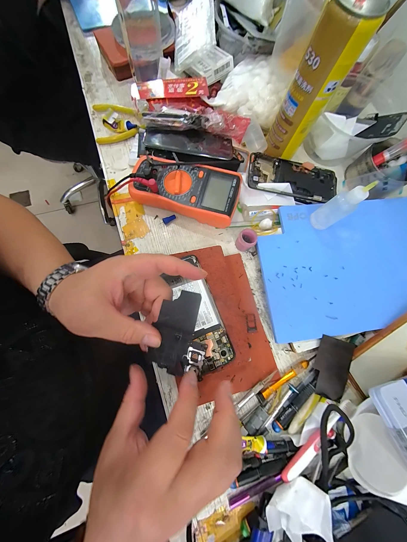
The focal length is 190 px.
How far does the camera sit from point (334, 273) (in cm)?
31.7

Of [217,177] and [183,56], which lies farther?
[183,56]

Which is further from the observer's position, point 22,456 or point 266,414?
point 266,414

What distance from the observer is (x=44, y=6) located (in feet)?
1.49

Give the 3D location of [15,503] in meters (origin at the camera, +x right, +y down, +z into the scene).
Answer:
(-0.166, 0.205, 0.172)

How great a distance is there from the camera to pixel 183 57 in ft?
1.21

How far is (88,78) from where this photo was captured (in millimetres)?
414

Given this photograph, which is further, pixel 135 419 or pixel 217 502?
pixel 217 502

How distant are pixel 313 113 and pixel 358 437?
458mm

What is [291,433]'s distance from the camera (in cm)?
27.2

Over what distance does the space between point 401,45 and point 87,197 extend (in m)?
1.33

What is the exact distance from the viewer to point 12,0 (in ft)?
1.31

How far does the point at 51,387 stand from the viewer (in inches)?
8.99

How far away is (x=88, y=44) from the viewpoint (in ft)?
1.40

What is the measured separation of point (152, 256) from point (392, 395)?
315 mm

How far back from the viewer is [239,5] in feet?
1.16

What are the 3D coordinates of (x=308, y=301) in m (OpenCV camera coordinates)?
(0.163, 0.047, 0.304)

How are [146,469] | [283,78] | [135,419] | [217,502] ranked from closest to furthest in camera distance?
[146,469]
[135,419]
[217,502]
[283,78]

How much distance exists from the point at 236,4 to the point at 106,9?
0.36m

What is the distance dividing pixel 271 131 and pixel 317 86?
0.10 m

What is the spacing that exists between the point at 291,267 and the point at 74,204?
131.8 centimetres

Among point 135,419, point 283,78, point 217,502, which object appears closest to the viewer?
point 135,419

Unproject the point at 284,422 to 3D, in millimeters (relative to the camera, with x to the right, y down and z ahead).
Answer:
(113, 213, 272)
